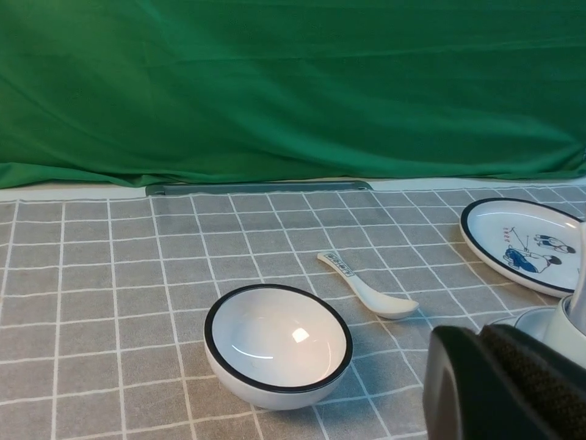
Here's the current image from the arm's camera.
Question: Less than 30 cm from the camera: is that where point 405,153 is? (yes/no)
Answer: no

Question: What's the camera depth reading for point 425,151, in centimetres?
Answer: Looks like 77.6 cm.

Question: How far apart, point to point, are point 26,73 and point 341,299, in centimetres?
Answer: ~40.2 cm

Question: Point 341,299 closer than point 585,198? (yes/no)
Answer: yes

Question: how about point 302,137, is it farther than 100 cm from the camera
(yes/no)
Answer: no

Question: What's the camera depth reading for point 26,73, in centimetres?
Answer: The camera is 56.8 cm from point 26,73.

